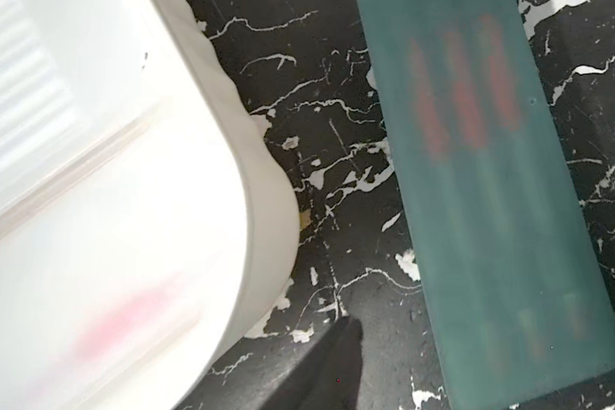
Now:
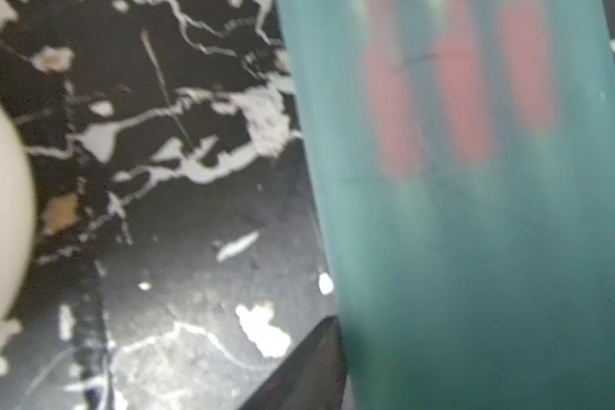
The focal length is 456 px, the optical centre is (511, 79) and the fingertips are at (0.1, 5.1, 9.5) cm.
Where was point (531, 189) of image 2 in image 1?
[508, 155]
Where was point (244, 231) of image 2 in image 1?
[393, 213]
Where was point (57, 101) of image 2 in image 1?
[295, 163]
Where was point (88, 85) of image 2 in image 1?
[308, 152]
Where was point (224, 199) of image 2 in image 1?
[380, 198]
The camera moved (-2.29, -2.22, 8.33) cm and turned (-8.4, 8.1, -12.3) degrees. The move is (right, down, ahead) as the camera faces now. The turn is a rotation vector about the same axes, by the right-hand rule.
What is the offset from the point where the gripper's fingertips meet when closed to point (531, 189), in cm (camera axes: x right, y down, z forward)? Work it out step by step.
Match in image 1: (508, 155)
Lens distortion: small
With the camera's turn undone = (508, 155) rotated by (8.4, -8.1, 12.3) degrees = (435, 79)
Disparity in y = 79 − 189 = -110 px
Pixels from centre = 79 − 79 = 0 px
Depth = (focal length × move down − pixels from centre × move ahead) / disparity = (456 × (-2.22) − 0 × 8.33) / (-110) = (-1012.32 − 0) / (-110) = -1012.32 / (-110) = 9.2 cm
Right of the camera = (x − centre x) × depth / focal length = (531 − 511) × 9.2 / 456 = 0.4 cm
Down from the camera = (y − centre y) × depth / focal length = (189 − 79) × 9.2 / 456 = 2.2 cm
From the fingertips = (right, down, depth) − fingertips = (0.4, 2.2, 9.2) − (0.1, 5.1, 9.5) = (0.3, -2.9, -0.3) cm
Between the fingers? no
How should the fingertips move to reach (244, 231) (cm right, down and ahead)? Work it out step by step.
Match in image 1: (393, 213)
Lens distortion: small
With the camera's turn undone = (393, 213) rotated by (8.4, -8.1, 12.3) degrees = (306, 113)
Disparity in y = 113 − 231 = -118 px
Pixels from centre = 113 − 79 = 34 px
Depth = (focal length × move down − pixels from centre × move ahead) / disparity = (456 × (-2.22) − 34 × 8.33) / (-118) = (-1012.32 − 283.22) / (-118) = -1295.54 / (-118) = 11.0 cm
Right of the camera ≈ -6.5 cm
Down from the camera ≈ 3.4 cm
From the fingertips = (right, down, depth) − fingertips = (-6.5, 3.4, 11.0) − (0.1, 5.1, 9.5) = (-6.6, -1.7, 1.5) cm
Between the fingers? no
